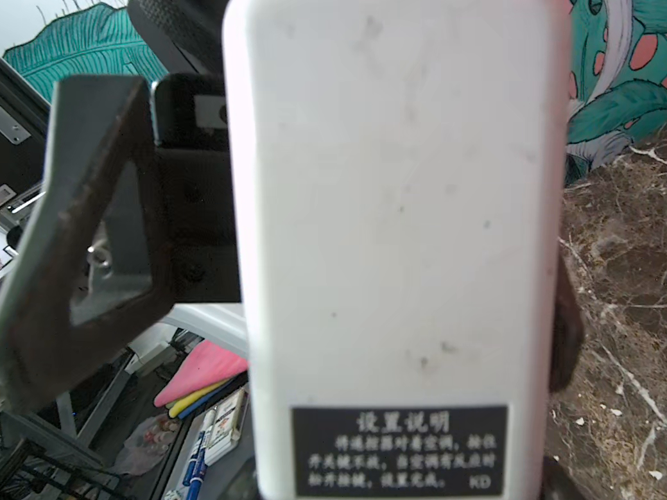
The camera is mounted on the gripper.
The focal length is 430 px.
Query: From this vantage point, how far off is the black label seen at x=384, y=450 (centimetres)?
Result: 7.4 cm
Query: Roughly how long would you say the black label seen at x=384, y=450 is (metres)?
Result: 0.036 m
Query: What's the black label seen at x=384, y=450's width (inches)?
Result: 0.6 in
